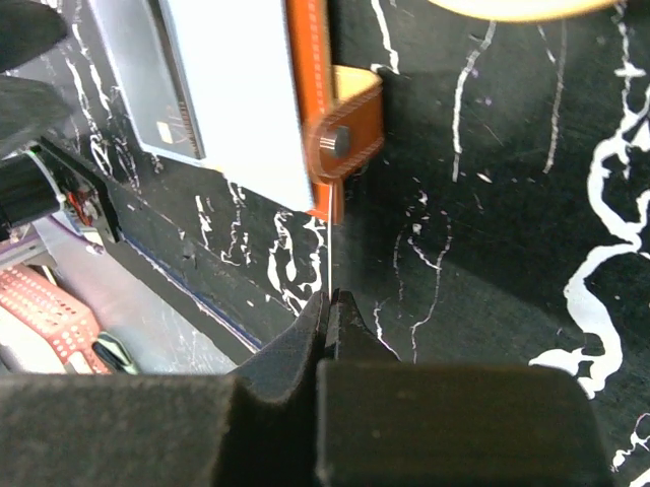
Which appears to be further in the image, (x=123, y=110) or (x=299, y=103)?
(x=123, y=110)

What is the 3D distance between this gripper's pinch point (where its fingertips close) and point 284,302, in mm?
122

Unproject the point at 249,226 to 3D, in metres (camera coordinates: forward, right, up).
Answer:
(0.251, -0.042, 0.009)

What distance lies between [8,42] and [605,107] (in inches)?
9.42

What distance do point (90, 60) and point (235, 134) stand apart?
0.527 feet

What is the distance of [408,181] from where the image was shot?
15.6 cm

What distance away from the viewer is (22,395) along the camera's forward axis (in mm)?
33

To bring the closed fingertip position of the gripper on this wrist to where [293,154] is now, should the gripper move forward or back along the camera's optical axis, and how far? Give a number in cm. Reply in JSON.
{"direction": "forward", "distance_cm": 1.9}

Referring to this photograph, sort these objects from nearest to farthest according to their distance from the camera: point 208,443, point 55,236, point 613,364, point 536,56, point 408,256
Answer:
1. point 208,443
2. point 536,56
3. point 613,364
4. point 408,256
5. point 55,236

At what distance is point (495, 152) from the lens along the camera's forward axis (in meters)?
0.128

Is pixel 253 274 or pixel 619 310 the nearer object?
pixel 619 310

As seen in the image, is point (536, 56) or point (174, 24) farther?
point (174, 24)

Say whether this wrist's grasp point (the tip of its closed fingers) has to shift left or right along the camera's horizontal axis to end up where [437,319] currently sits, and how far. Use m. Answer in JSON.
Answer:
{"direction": "right", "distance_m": 0.045}

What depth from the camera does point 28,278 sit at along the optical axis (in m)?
0.829

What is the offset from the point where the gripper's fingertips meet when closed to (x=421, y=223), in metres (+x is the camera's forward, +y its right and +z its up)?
(0.012, 0.034, 0.026)

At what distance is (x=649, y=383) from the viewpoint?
0.420 feet

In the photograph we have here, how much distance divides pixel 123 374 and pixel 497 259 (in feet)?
0.441

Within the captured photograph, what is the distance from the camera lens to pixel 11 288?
2.624 feet

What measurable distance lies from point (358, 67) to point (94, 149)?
0.952 ft

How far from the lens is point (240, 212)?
0.822ft

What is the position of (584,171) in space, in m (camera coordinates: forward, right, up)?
(0.113, 0.069, 0.019)

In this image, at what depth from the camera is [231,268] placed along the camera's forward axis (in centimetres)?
29.8

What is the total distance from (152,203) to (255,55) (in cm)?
20.9

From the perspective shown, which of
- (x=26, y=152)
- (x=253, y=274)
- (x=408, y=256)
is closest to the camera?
(x=408, y=256)

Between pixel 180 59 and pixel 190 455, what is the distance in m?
0.193

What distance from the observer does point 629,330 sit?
0.408 feet

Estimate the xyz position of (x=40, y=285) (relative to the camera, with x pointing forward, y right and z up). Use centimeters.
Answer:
(81.3, -50.6, -7.5)
